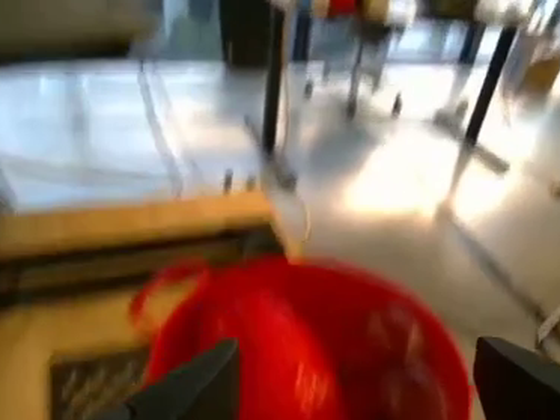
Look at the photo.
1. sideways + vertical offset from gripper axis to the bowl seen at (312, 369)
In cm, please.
Along its own axes, the gripper should go toward the bowl seen at (312, 369) by 1.5 centimetres left and 7.2 centimetres down.
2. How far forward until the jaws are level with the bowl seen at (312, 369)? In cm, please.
The approach-axis offset between the TCP and the bowl seen at (312, 369) is 11.0 centimetres.
